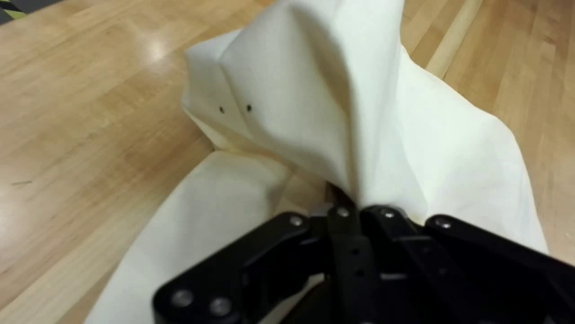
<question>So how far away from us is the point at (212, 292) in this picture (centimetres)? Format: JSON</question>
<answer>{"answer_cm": 8.5}</answer>
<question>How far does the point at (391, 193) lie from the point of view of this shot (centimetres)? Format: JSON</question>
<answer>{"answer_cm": 14.3}</answer>
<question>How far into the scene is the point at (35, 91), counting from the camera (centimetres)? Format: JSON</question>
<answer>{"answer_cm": 25.5}</answer>
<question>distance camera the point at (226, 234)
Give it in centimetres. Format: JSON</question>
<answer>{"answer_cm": 20.0}</answer>
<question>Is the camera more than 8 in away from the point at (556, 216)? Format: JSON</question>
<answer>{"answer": true}</answer>
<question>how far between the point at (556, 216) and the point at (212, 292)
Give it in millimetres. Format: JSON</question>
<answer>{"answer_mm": 456}</answer>
